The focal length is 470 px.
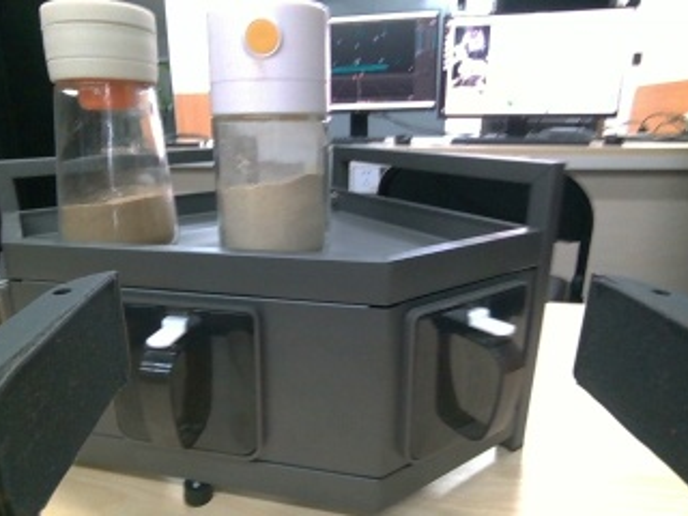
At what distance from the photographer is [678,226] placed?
1.524m

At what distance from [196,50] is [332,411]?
13.502ft

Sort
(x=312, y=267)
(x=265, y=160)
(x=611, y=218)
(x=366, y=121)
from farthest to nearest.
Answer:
1. (x=366, y=121)
2. (x=611, y=218)
3. (x=265, y=160)
4. (x=312, y=267)

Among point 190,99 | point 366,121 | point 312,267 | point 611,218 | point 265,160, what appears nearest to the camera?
point 312,267

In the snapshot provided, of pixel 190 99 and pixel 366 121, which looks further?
pixel 190 99

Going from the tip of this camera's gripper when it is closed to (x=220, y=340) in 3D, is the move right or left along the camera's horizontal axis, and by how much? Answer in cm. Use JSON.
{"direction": "left", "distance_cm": 5.0}

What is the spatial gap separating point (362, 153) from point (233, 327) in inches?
7.50

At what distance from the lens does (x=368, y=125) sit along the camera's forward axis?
6.593ft

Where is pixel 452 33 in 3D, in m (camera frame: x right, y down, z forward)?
(0.390, -0.816, 1.728)

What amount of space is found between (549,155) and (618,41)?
1.534 feet

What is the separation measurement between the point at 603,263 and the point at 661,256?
0.161m

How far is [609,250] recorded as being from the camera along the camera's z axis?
1.588m

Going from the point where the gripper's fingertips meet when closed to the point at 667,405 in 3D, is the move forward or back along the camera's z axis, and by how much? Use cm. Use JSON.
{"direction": "back", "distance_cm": 3.3}

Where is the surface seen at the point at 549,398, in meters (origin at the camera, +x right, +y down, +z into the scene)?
(0.132, 0.091, 0.314)

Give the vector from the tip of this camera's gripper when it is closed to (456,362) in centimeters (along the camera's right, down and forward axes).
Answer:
(4.4, 3.4, 7.6)

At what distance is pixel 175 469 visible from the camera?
8.56 inches

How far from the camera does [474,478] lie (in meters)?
0.238

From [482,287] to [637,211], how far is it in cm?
160.3

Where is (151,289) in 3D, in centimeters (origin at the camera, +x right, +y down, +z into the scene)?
(-8.2, 1.3, 19.3)

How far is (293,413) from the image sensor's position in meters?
0.191

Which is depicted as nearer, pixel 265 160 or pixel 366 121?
pixel 265 160

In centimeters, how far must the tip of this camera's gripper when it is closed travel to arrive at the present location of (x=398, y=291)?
6.1

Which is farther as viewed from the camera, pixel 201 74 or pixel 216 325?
pixel 201 74

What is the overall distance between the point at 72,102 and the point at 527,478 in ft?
1.008

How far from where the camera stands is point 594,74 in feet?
5.437

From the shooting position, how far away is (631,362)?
86 mm

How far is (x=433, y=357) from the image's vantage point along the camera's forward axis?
0.186 m
